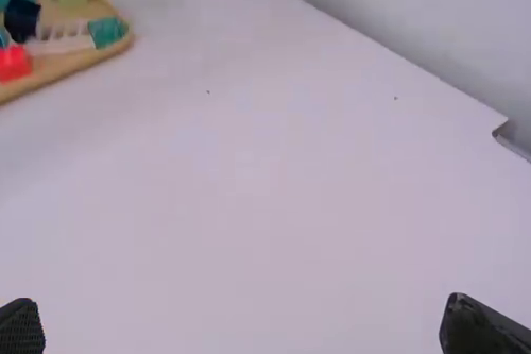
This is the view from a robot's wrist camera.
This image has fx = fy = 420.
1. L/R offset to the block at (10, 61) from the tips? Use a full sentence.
The lateral shift required before the jaws line up with the block at (10, 61) is 0.240 meters to the left.
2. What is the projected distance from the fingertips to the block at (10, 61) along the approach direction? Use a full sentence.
Only counting the approach direction, the block at (10, 61) is forward of the fingertip plane by 0.365 meters.
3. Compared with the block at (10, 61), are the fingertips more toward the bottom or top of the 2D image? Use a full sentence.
The fingertips are nearer the bottom of the 2D image than the block at (10, 61).
